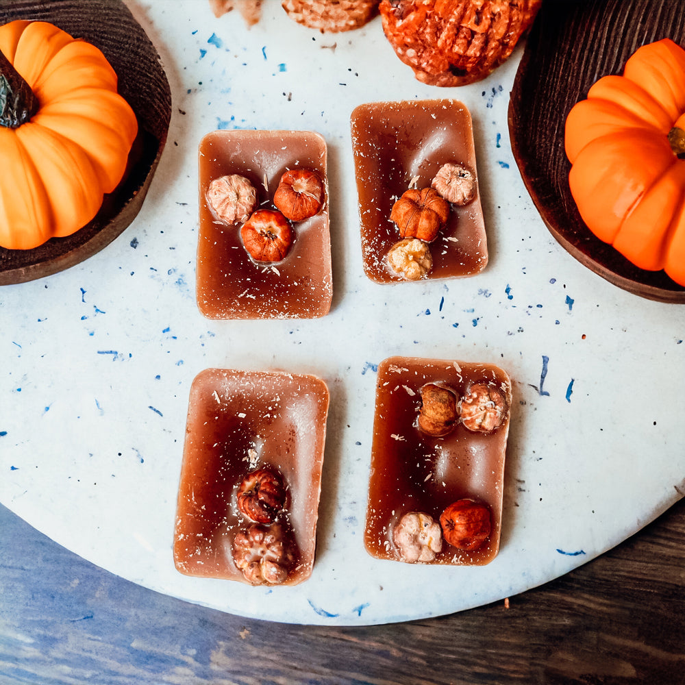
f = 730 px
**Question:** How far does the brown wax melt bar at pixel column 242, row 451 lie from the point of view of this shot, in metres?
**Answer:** ~0.236 metres

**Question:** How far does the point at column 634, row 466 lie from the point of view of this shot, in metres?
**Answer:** ~0.240 metres

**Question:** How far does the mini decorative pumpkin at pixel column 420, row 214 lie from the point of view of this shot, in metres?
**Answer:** ~0.233 metres

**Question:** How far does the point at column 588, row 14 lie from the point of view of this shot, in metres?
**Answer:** ~0.238 metres

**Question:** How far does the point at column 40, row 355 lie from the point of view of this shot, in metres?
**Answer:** ~0.245 metres

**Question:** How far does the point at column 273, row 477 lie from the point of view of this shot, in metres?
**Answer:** ~0.232 metres

